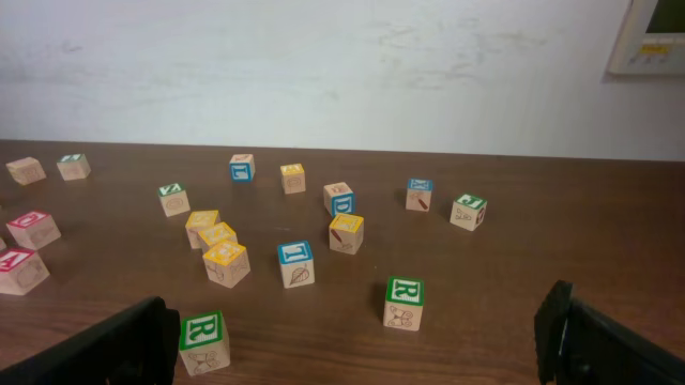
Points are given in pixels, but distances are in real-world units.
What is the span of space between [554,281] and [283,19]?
0.50 meters

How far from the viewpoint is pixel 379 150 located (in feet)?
2.05

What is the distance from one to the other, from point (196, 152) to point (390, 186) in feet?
1.17

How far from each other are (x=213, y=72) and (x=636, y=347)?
628mm

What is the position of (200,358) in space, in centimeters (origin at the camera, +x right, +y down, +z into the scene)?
(-10.1, 12.2, 25.2)

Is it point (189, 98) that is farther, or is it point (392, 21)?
point (189, 98)

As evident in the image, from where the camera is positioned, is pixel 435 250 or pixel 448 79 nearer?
pixel 435 250

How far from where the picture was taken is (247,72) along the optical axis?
0.58m

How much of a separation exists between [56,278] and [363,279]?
12.29 inches

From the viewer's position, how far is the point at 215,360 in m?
0.26

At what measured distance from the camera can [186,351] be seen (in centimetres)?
24.4

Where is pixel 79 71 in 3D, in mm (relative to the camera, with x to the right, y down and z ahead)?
(-456, -212, 604)

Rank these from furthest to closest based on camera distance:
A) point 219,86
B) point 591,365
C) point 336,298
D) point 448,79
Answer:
point 219,86 > point 448,79 > point 336,298 > point 591,365

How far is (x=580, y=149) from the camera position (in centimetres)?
58.8

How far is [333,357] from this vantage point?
0.27 meters

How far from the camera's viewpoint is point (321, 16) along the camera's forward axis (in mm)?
525

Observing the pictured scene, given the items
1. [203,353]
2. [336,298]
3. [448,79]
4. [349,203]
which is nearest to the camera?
[203,353]

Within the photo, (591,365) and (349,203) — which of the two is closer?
(591,365)

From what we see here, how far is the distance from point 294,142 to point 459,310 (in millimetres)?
423

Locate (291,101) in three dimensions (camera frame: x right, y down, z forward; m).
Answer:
(-0.082, -0.156, 0.596)

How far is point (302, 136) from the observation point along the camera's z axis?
626 mm

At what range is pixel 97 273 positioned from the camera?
0.36 meters

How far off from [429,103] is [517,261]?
1.004 feet
